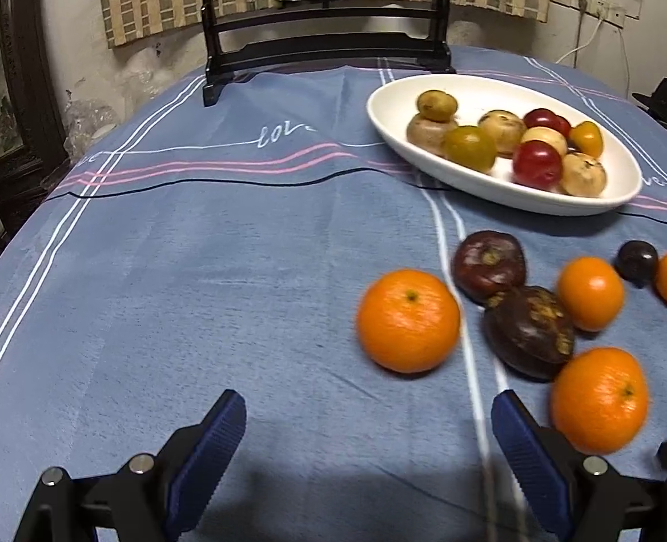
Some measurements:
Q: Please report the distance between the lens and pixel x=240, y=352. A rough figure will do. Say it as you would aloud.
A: sixteen centimetres
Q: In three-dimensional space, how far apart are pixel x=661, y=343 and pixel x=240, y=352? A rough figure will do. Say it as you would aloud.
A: twenty-four centimetres
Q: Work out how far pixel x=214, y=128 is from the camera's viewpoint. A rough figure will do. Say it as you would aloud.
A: thirty-five centimetres
